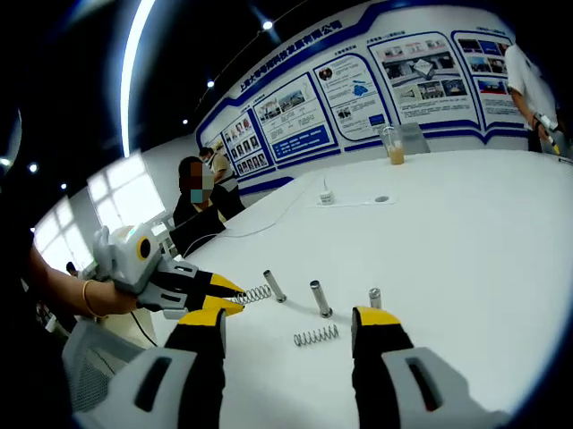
Q1. From the camera, how far is the point at (252, 152)? [centimetres] No need to be exact. Reply in plain English.
A1. Relative to the camera, the point at (252, 152) sits at a depth of 324 cm.

Q2. From the camera, how far is the point at (321, 342)? [centimetres] No need to be exact. Reply in plain English.
A2. Relative to the camera, the point at (321, 342) sits at a depth of 18 cm.

Q3. From the camera, how far is the point at (407, 204)? [centimetres] No need to be exact. Reply in plain English.
A3. Relative to the camera, the point at (407, 204) sits at a depth of 39 cm.

Q4. From the camera, how far is the point at (328, 117)? [centimetres] No need to be exact. Reply in plain English.
A4. Relative to the camera, the point at (328, 117) sits at a depth of 207 cm.

